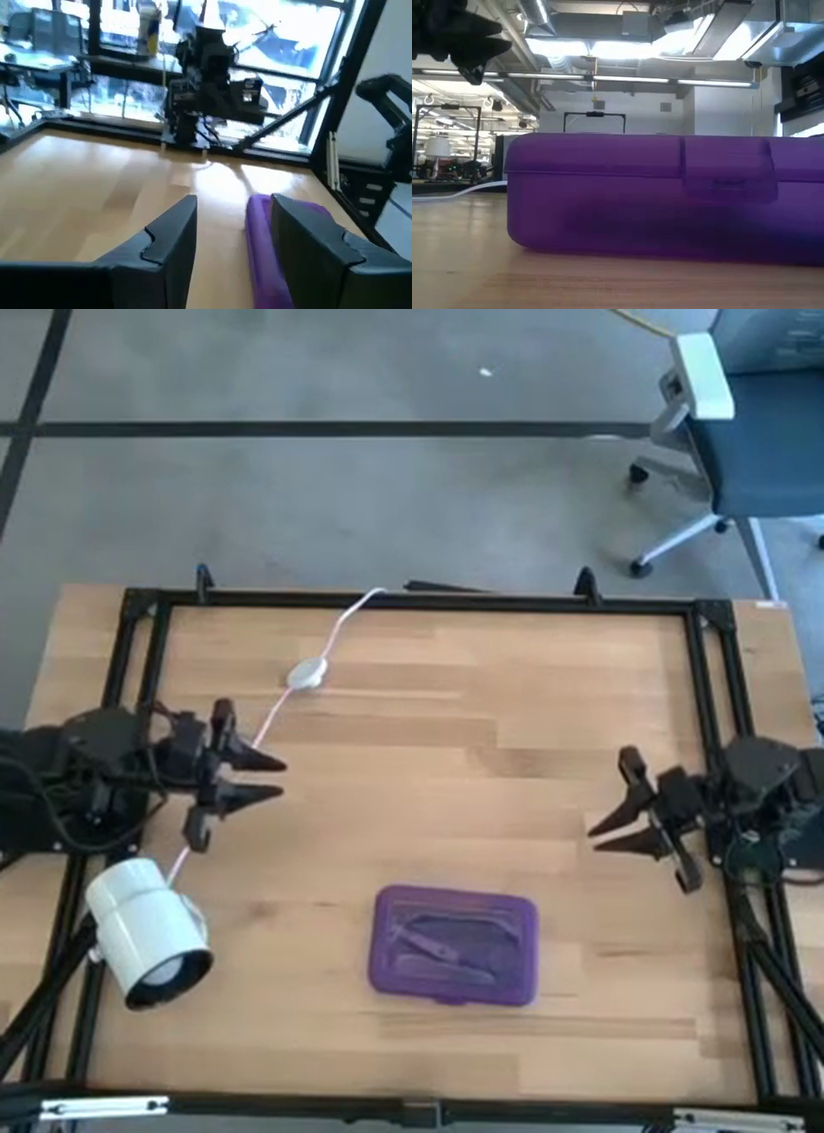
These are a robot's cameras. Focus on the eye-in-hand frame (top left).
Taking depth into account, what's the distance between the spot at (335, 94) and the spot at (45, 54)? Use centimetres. Around 243.4 centimetres, point to point.
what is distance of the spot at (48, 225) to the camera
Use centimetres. Depth: 39.2 centimetres.
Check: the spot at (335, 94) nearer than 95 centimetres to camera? Yep
